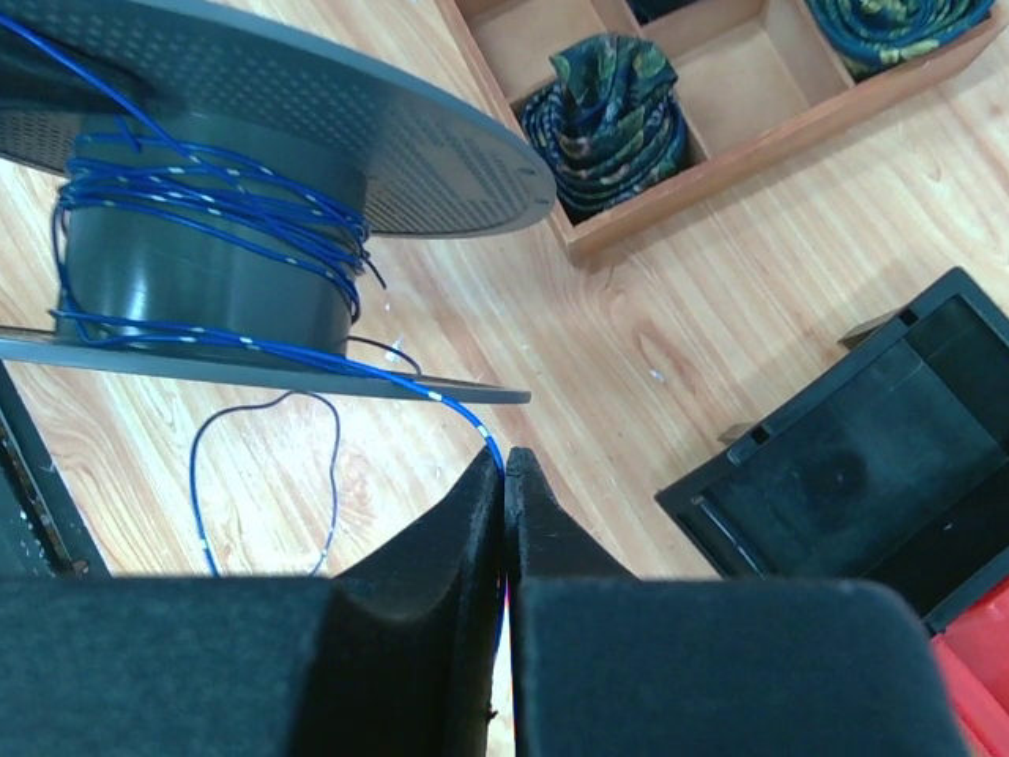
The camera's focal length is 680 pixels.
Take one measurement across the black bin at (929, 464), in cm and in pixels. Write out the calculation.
Real size ≈ 11.9 cm
Edges: (816, 380), (989, 589)
Apparent size = √((989 − 816)² + (589 − 380)²) = 271 px
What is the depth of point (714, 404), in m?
0.396
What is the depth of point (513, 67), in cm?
42.4
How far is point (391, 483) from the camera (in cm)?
41.0
